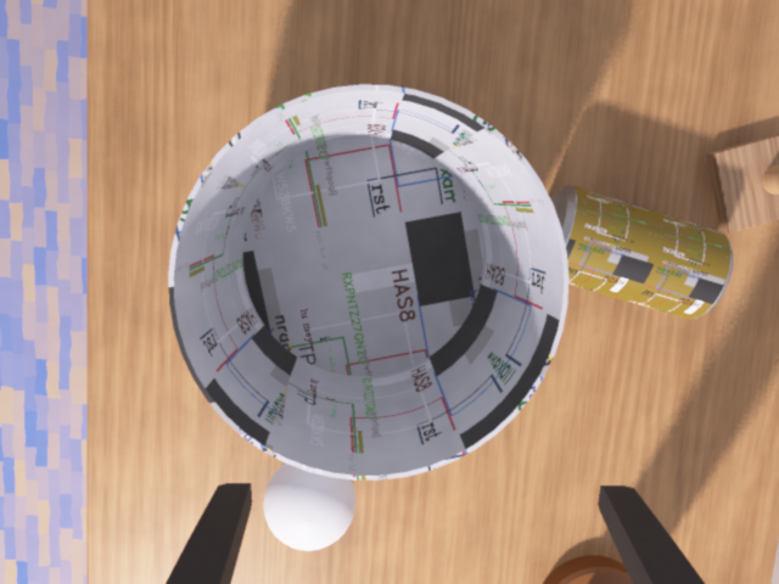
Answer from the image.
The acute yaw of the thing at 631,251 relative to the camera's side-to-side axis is 17 degrees.
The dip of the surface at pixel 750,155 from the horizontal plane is 0 degrees.
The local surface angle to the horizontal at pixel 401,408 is 85 degrees.
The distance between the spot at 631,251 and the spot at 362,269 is 7.4 in.
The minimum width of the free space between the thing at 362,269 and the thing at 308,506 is 2.0 in.
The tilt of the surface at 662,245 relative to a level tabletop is 19 degrees.
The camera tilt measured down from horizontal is 80 degrees.
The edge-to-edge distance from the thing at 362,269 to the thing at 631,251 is 1.0 in.
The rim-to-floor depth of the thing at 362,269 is 5.9 in.
